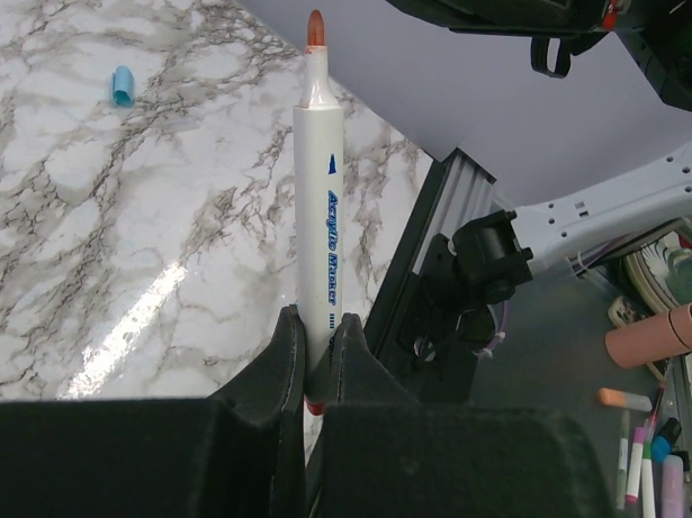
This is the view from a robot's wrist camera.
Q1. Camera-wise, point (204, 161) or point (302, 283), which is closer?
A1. Point (302, 283).

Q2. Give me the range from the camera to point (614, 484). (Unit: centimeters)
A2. 57.8cm.

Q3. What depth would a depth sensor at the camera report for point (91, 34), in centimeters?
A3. 50.2cm.

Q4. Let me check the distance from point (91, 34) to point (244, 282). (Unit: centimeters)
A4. 34.1cm.

